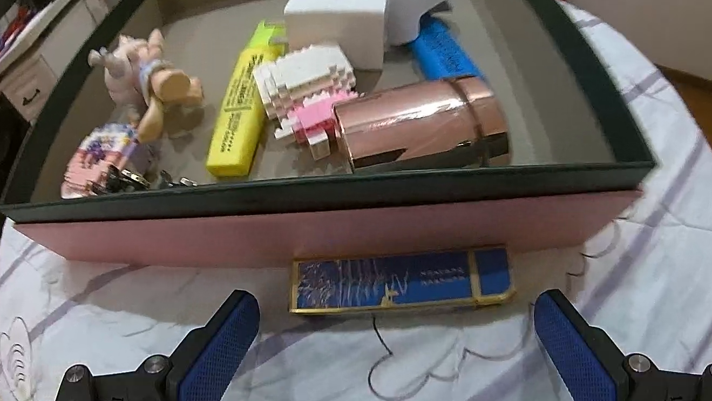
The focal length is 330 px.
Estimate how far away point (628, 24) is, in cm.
104.8
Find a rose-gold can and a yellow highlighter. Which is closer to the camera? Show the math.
Rose-gold can: pixel (448, 122), depth ≈ 9.9 cm
Yellow highlighter: pixel (241, 120), depth ≈ 14.0 cm
Depths: 9.9 < 14.0
Closer: rose-gold can
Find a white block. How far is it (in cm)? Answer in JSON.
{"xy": [348, 20], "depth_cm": 14.1}
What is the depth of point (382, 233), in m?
0.099
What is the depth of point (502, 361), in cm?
10.6
